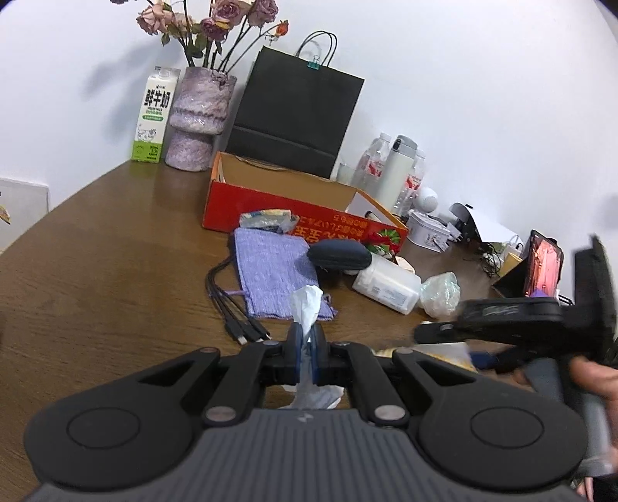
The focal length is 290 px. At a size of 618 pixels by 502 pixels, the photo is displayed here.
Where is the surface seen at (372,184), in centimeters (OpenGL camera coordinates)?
(17.1, 19.6, -73.5)

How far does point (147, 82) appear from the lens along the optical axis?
0.479 metres

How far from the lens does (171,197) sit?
17.40 inches

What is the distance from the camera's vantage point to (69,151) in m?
0.578

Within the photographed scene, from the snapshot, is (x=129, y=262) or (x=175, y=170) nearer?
(x=129, y=262)

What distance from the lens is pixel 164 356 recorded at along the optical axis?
19.1 centimetres

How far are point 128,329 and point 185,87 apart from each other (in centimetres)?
53.5

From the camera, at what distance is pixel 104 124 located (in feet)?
1.889

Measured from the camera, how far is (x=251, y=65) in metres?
0.588

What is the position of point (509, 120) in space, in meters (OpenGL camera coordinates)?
(0.719, 0.489, -0.755)

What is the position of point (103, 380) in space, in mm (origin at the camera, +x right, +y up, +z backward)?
(-141, -85, -150)

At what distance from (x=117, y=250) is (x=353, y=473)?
1.072 feet

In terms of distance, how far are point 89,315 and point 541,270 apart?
847mm

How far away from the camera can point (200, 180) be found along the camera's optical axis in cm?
56.1

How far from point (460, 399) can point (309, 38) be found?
30.92 inches

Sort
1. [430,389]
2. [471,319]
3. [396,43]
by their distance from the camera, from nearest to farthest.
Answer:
[430,389], [471,319], [396,43]

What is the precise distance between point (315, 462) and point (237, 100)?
72.9 cm

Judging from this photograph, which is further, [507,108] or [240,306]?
[507,108]

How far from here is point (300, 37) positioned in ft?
1.878

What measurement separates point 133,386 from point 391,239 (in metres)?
0.451

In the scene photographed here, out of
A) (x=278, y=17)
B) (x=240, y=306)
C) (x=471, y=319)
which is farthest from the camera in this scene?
(x=278, y=17)

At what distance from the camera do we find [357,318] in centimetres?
31.9

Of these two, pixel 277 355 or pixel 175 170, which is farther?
pixel 175 170
